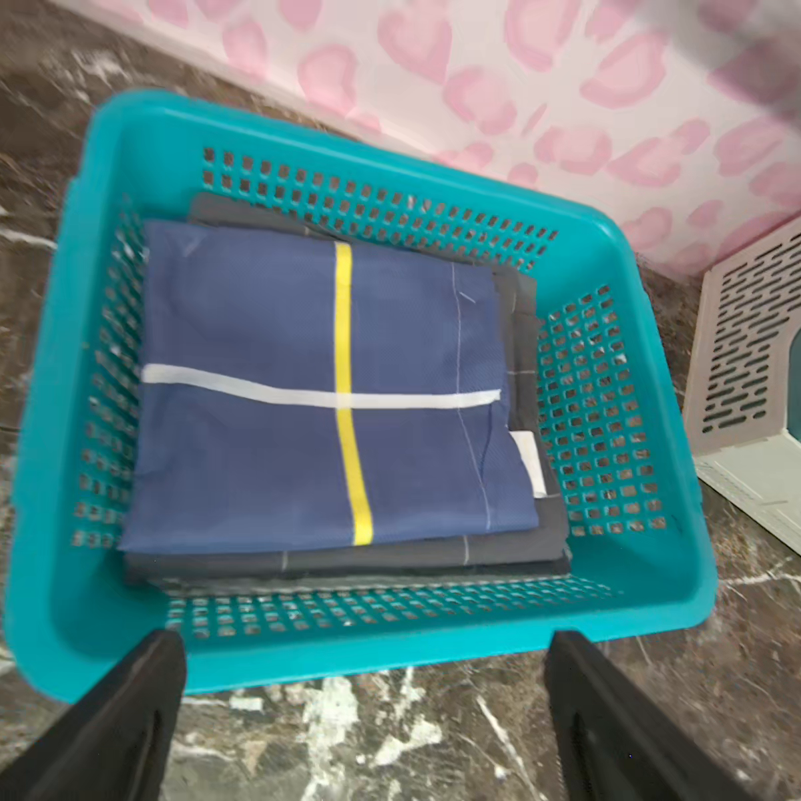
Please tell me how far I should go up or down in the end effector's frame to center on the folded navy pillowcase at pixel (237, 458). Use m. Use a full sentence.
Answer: In the gripper's own frame, the vertical correction needed to align with the folded navy pillowcase at pixel (237, 458) is 0.030 meters down.
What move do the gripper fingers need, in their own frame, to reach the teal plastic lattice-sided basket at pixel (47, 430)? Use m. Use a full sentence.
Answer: The move that takes the tool tip to the teal plastic lattice-sided basket at pixel (47, 430), in its own frame, is 0.119 meters left, 0.002 meters up and 0.082 meters forward.
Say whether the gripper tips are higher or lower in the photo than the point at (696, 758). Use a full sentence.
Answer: The gripper tips are higher in the photo.
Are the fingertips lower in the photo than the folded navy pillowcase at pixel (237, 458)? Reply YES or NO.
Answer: YES.
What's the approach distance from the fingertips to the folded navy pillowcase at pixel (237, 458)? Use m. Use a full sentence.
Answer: Moving straight along its axis, the tool tip reaches the level of the folded navy pillowcase at pixel (237, 458) after 0.112 meters.
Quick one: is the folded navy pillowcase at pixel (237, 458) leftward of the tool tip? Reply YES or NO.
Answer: YES
